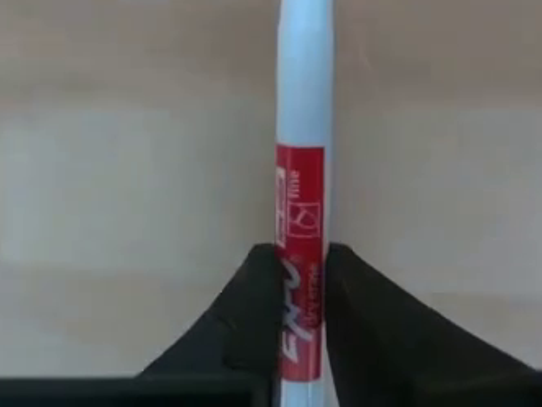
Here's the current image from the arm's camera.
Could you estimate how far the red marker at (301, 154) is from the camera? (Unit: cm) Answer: The camera is 9 centimetres from the red marker at (301, 154).
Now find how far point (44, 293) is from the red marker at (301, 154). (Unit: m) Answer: It comes to 0.07 metres.
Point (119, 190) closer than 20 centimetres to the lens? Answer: yes
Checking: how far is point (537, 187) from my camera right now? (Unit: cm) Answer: Around 11 centimetres.
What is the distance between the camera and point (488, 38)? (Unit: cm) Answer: Depth: 10 centimetres.
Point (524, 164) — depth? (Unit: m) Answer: That's 0.11 metres.
